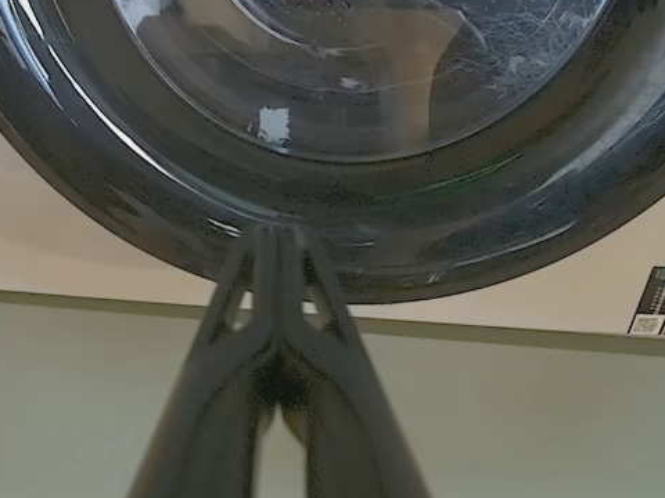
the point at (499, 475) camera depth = 63 cm
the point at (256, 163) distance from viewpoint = 43 cm
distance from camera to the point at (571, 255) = 47 cm
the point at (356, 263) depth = 46 cm
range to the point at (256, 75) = 41 cm
